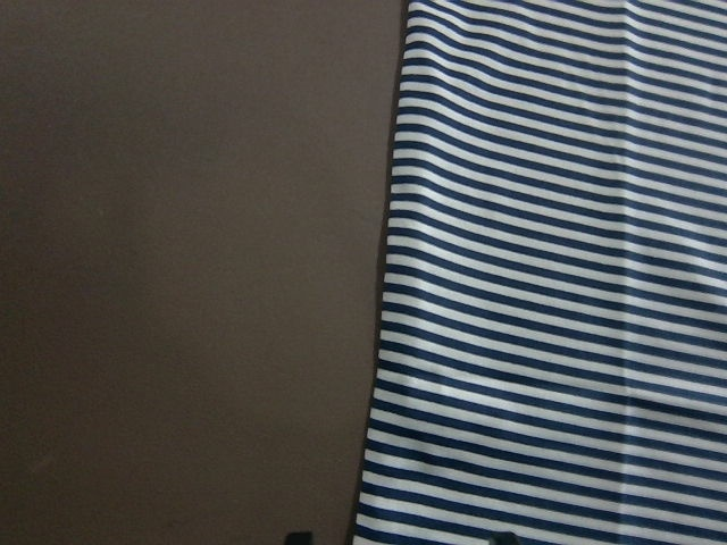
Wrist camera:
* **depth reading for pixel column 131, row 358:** 167 mm.
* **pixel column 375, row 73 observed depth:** 191 mm.
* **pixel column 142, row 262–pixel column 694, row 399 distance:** 192 mm.
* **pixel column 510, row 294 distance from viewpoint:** 182 mm.
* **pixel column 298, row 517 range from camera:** 162 mm.
